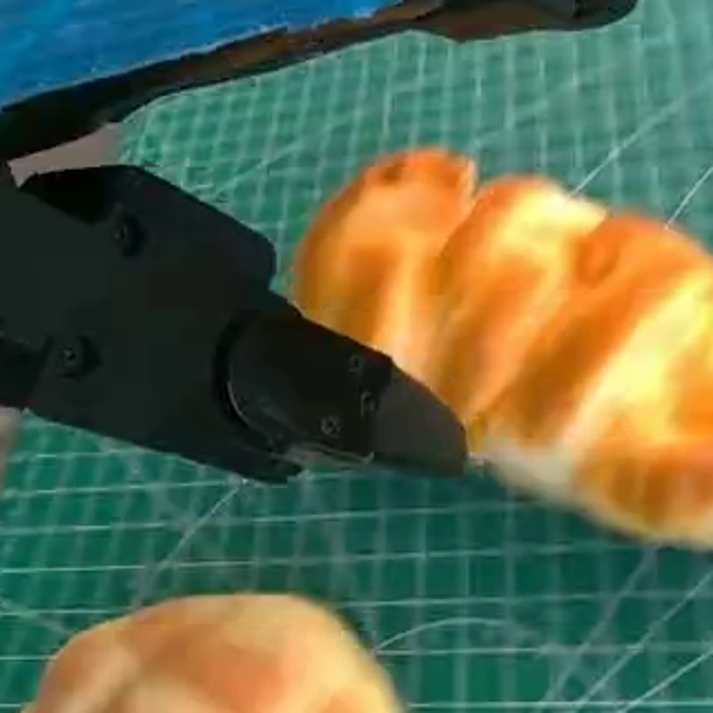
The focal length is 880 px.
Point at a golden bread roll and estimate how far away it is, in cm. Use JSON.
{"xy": [215, 682], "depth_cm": 14.2}
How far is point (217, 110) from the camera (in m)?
0.302
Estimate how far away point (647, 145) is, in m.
0.243
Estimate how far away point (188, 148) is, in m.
0.295
